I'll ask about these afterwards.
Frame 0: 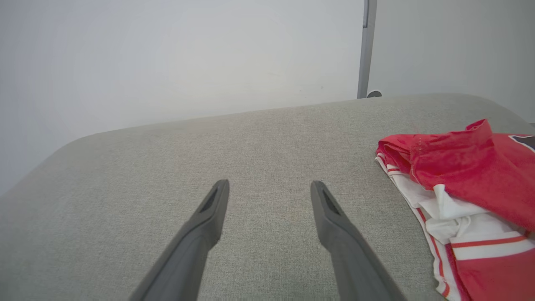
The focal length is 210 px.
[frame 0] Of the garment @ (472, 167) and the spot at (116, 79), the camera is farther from the spot at (116, 79).
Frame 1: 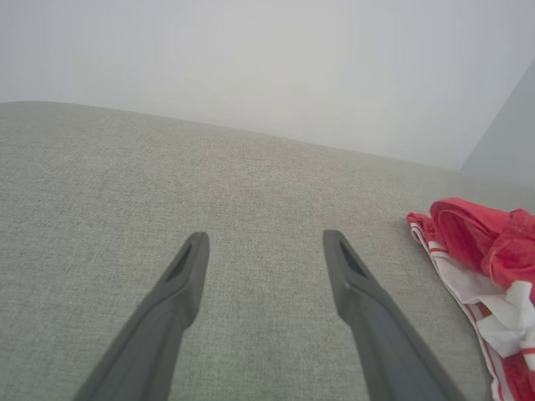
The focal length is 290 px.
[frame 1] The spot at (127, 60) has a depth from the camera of 53.4 centimetres.
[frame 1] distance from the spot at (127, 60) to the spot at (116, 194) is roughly 41.1 centimetres
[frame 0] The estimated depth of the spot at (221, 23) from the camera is 55.2 centimetres.
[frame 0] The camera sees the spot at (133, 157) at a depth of 40.3 centimetres.
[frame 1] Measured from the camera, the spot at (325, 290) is 21.0 centimetres away.
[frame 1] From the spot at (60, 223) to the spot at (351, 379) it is 23.0 centimetres.
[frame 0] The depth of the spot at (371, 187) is 24.4 centimetres.
